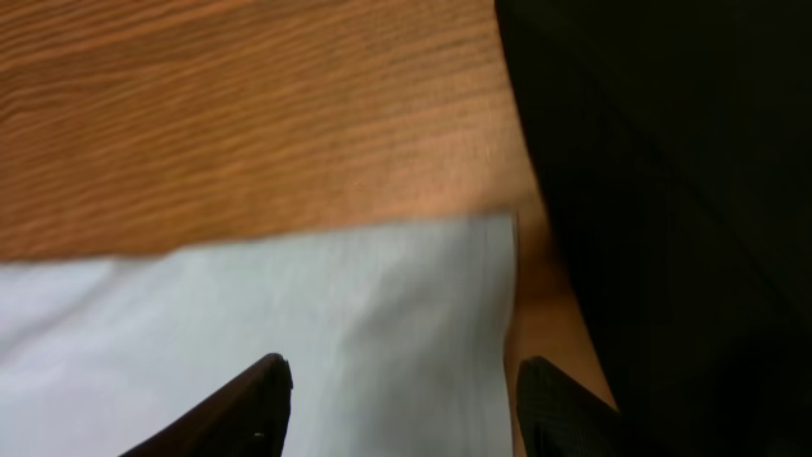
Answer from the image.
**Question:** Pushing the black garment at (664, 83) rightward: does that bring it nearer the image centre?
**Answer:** no

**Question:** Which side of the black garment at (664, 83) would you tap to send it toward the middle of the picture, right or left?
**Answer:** right

